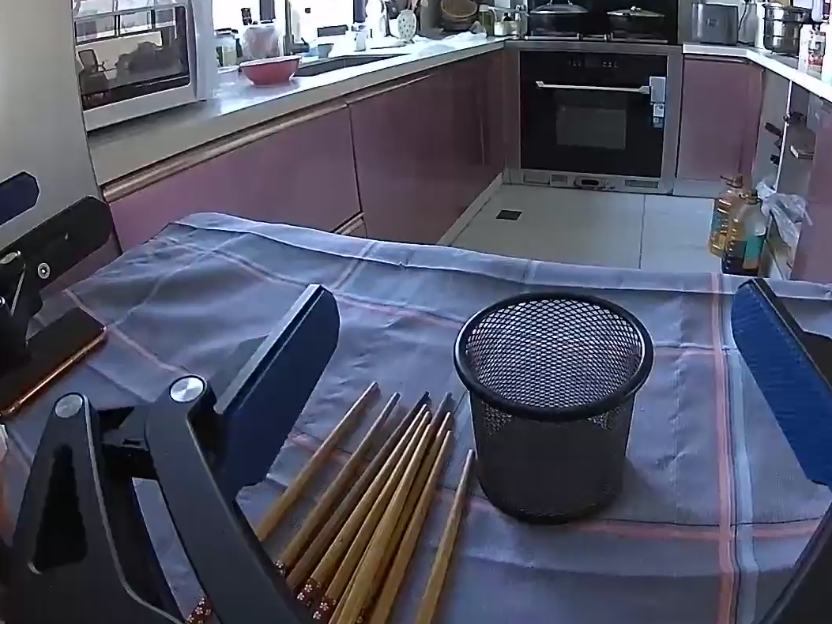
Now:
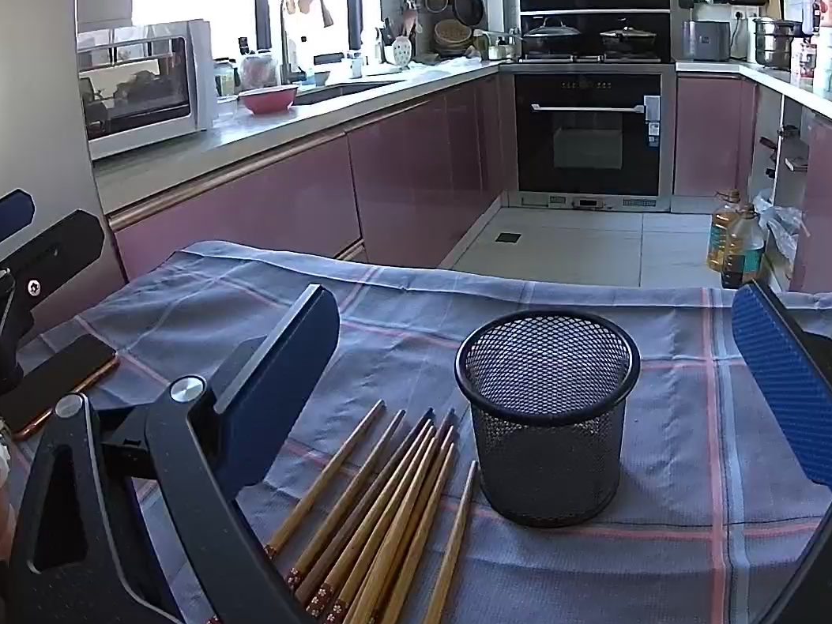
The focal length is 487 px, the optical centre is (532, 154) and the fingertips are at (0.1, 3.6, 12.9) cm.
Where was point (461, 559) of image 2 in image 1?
[456, 556]
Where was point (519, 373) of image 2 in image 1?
[520, 358]
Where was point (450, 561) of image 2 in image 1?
[444, 557]
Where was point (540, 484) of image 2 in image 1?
[542, 479]
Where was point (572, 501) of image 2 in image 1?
[574, 498]
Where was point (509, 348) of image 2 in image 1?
[511, 332]
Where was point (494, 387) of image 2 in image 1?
[494, 374]
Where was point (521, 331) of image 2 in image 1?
[525, 314]
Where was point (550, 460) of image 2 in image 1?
[552, 454]
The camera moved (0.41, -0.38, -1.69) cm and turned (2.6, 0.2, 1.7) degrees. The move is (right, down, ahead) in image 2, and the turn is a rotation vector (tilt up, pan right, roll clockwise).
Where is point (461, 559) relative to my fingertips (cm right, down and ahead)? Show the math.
Same point in image 1: (456, 556)
Lens distortion: too large to triangulate
Depth ~ 17.9 cm
Right of the camera ~ -3.5 cm
Down from the camera ~ 20.4 cm
Offset = (right, down, depth) - fingertips = (-3.5, 20.4, 17.9) - (0.1, 3.6, 12.9) = (-3.6, 16.8, 5.0) cm
If I closed now, would that point be between the fingertips? no
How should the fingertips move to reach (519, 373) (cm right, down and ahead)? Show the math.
Same point in image 1: (520, 358)
Lens distortion: too large to triangulate
Depth ~ 24.1 cm
Right of the camera ~ -0.7 cm
Down from the camera ~ 11.7 cm
Offset = (right, down, depth) - fingertips = (-0.7, 11.7, 24.1) - (0.1, 3.6, 12.9) = (-0.8, 8.1, 11.2) cm
If I closed now, would that point be between the fingertips? no
